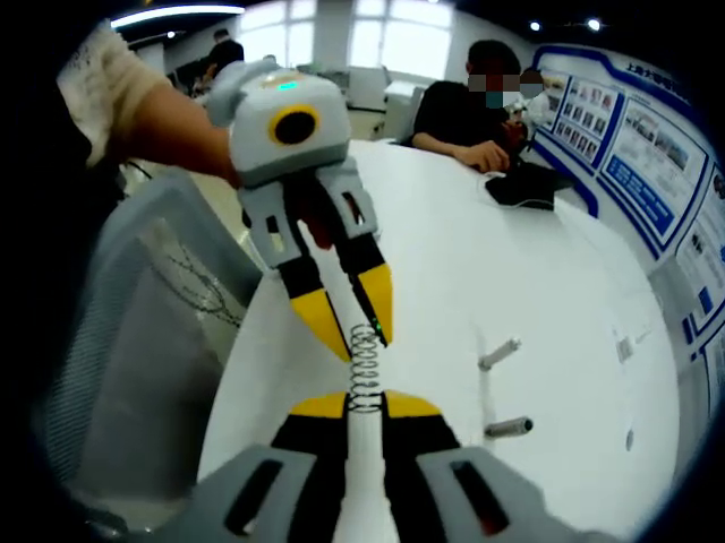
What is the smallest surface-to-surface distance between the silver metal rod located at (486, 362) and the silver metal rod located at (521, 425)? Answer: ~6 cm.
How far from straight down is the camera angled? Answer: ~40 deg.
